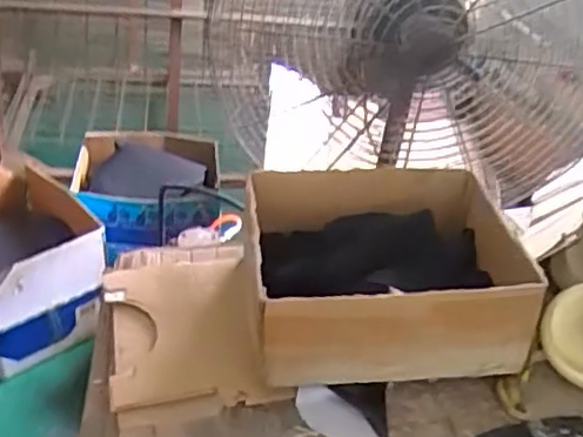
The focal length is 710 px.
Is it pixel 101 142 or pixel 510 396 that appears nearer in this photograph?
pixel 510 396

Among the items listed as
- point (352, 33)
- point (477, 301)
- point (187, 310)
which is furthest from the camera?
point (352, 33)

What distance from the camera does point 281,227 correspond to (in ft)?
3.487

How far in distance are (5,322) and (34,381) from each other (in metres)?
0.244

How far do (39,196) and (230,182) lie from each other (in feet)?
2.318

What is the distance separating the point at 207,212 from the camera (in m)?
2.058

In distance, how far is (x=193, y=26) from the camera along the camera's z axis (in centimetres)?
237.2

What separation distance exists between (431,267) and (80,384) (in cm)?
113.1

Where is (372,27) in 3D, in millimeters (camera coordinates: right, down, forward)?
(119, -284, 1066)

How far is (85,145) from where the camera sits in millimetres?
2276

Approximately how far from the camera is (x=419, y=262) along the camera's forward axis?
0.979 metres

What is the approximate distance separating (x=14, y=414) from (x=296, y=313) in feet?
4.323

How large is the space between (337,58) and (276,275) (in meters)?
0.408

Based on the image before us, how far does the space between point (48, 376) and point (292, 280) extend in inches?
44.94

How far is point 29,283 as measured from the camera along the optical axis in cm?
172.6

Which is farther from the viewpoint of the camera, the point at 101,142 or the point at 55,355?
the point at 101,142

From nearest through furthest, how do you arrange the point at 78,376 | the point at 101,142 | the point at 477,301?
the point at 477,301
the point at 78,376
the point at 101,142

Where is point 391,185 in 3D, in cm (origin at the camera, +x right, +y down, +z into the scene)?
(14.0, -4.7, 100.3)

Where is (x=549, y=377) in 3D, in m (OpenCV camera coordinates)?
(0.329, 0.204, 0.928)

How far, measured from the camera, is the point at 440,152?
1298 mm

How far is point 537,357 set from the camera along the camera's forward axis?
0.930 metres

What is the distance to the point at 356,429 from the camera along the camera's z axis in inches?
32.07

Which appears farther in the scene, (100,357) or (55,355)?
(55,355)
